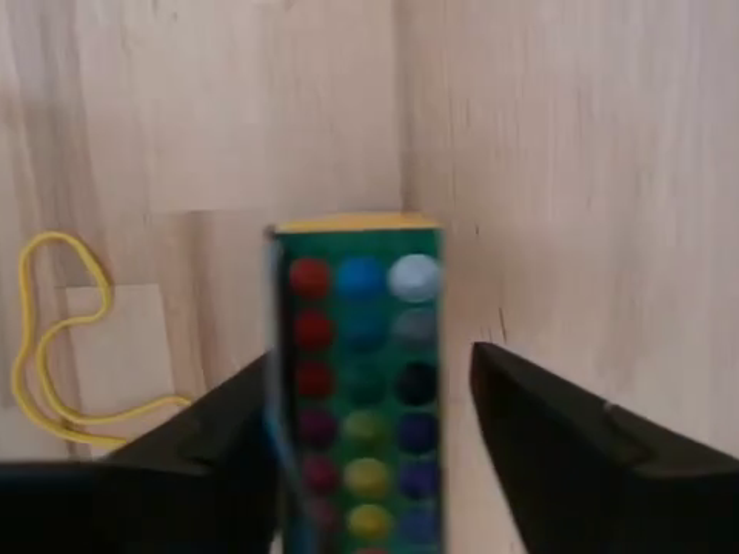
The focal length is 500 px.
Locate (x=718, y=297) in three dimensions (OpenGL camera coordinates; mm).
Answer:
(109, -7, -161)

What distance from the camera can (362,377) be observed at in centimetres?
7.7

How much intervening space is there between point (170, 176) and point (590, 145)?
142 mm

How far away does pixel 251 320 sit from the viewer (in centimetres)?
18.1

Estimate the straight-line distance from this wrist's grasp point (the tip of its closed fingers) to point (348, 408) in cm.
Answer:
3.3

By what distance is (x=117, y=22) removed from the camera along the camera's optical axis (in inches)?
6.66

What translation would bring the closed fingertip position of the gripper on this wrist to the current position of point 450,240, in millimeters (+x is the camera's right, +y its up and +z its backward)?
(23, 32, -58)

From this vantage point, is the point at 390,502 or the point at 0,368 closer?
the point at 390,502

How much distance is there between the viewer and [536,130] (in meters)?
0.16

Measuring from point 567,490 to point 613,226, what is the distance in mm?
112

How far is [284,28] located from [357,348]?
0.425 ft

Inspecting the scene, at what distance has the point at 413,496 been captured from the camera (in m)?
0.08

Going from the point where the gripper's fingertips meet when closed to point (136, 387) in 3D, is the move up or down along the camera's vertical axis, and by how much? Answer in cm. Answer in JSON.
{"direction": "down", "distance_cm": 2.4}

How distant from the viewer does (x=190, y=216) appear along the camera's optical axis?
0.18 m

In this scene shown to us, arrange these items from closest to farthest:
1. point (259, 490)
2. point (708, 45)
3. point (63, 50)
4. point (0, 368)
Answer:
point (259, 490) → point (708, 45) → point (63, 50) → point (0, 368)

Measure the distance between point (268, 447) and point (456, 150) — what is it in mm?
118

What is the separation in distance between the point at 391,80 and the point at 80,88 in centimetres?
11.3

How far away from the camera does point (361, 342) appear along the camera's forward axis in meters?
0.08

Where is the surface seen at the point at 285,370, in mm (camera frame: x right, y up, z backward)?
(-13, -15, -78)

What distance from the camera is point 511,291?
16.8 cm

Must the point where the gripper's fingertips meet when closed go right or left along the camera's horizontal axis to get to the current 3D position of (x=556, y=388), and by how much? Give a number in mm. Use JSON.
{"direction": "right", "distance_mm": 26}

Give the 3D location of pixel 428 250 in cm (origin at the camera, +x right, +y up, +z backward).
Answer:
(0.9, 0.4, -7.6)

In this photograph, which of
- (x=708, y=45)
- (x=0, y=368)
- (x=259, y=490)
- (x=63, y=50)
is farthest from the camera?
(x=0, y=368)

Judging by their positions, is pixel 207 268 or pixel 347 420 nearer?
pixel 347 420

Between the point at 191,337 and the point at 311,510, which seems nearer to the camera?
the point at 311,510

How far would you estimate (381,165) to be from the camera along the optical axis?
16.7 centimetres

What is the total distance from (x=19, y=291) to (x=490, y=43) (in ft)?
0.65
